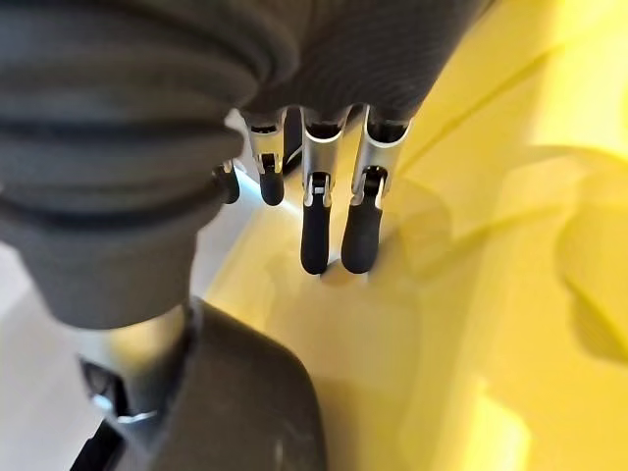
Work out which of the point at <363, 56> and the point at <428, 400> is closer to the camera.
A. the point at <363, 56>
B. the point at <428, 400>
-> A
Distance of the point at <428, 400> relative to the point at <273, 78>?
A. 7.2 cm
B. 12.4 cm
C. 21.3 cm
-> B
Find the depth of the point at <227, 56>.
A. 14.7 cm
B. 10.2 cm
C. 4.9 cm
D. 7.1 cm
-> C
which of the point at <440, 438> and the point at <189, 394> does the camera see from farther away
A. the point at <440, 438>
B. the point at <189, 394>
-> A
